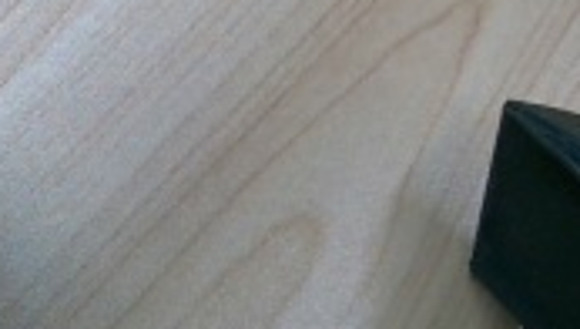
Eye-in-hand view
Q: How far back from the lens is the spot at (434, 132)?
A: 11.5 centimetres.
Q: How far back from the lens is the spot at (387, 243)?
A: 10.6 centimetres.
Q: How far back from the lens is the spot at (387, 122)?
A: 11.4 centimetres.
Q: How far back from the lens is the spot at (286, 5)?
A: 12.0 centimetres.
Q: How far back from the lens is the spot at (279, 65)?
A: 11.5 centimetres.
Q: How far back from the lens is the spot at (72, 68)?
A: 10.8 centimetres.
